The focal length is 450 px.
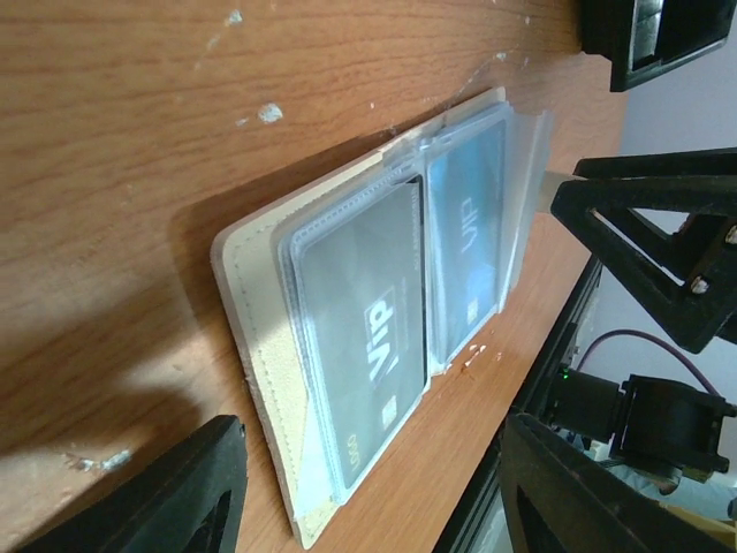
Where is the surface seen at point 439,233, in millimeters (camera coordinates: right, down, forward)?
(25, -15, 153)

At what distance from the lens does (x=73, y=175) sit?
0.065 m

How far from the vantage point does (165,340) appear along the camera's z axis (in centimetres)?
8.4

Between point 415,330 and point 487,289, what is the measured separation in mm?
64

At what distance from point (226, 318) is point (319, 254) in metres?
0.025

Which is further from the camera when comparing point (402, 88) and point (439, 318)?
point (439, 318)

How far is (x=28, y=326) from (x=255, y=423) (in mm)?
58

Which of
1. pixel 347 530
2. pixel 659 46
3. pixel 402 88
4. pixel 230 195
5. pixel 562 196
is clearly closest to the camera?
pixel 230 195

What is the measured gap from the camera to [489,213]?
18.5 cm

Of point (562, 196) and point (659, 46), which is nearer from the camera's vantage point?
point (562, 196)

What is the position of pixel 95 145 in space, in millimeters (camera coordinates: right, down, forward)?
(-40, -20, 67)

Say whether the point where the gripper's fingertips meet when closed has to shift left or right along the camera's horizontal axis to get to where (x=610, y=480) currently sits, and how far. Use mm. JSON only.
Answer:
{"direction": "right", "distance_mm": 34}

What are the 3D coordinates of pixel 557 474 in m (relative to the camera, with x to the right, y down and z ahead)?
(0.030, 0.030, 0.069)

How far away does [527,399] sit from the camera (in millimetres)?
396

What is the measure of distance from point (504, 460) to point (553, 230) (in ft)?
0.952

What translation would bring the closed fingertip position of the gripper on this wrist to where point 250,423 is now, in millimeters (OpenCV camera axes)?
(-29, 0, 13)

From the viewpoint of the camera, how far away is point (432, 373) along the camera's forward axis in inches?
7.10

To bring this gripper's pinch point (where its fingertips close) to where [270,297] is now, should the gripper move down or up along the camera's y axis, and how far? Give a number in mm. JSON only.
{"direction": "up", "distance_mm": 31}

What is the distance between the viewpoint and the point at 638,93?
571 millimetres

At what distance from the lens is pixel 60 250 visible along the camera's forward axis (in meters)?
0.066

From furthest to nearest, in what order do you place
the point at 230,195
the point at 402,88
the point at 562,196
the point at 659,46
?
the point at 659,46
the point at 562,196
the point at 402,88
the point at 230,195

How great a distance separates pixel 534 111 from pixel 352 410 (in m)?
0.198

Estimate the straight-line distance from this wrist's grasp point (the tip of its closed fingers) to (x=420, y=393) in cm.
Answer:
8.0

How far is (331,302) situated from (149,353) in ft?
0.142

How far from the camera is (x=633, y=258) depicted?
178mm

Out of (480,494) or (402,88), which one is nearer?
(402,88)

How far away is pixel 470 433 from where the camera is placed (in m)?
0.276
